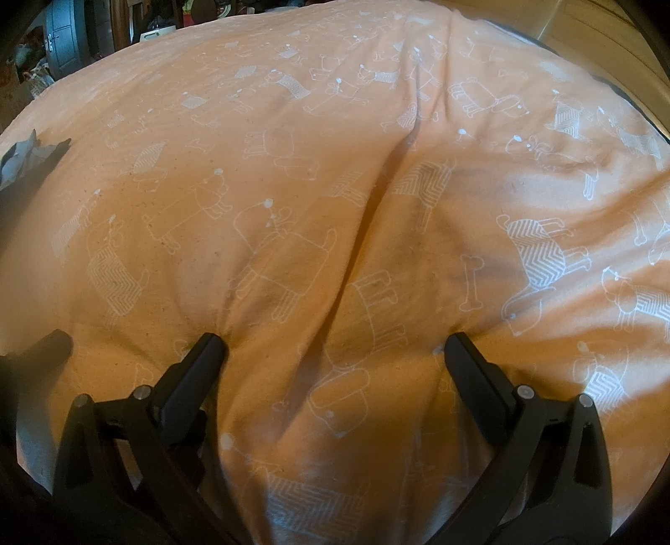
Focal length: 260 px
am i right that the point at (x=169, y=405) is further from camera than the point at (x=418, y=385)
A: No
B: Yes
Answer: A
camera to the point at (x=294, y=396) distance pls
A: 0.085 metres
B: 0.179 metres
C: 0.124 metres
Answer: A
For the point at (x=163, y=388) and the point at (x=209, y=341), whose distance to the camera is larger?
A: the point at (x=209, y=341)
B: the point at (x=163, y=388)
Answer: A
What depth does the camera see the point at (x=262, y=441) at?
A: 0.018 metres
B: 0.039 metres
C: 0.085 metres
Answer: C
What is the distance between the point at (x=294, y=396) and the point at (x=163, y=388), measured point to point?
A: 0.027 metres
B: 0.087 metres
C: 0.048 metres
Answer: C
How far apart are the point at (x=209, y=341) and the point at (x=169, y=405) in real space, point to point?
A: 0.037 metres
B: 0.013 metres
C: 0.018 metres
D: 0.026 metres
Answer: A
